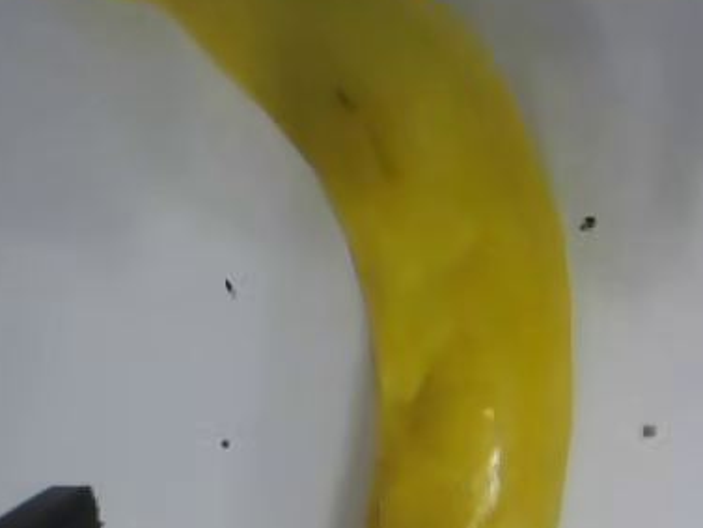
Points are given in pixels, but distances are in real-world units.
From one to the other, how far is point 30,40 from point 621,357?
0.13 m

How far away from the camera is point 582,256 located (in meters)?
0.19

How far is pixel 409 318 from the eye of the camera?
16.3 cm

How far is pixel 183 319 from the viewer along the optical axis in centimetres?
19.9

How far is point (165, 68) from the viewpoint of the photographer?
0.19m

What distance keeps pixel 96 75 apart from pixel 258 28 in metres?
0.05

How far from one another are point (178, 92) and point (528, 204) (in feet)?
0.24

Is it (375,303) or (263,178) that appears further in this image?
(263,178)

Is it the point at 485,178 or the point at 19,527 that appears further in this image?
the point at 485,178

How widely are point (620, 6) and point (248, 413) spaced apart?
0.358 ft

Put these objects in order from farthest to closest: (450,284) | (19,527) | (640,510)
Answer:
(640,510) → (450,284) → (19,527)

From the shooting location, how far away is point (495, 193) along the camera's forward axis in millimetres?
167

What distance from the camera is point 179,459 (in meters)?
0.20

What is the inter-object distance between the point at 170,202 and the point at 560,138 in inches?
3.08

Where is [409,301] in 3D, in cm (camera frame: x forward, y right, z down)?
(16.3, 1.0, 0.6)

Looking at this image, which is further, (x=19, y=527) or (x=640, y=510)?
(x=640, y=510)

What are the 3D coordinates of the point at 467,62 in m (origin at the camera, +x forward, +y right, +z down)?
(0.174, 0.021, -0.036)

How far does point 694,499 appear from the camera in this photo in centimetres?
18.9

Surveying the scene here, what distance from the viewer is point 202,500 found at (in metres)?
0.20

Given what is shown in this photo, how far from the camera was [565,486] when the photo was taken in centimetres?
19.2

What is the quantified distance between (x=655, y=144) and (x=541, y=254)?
3.4 centimetres

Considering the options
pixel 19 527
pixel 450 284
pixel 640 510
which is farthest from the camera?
pixel 640 510

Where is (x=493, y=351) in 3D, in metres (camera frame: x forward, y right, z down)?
(0.164, 0.025, 0.015)
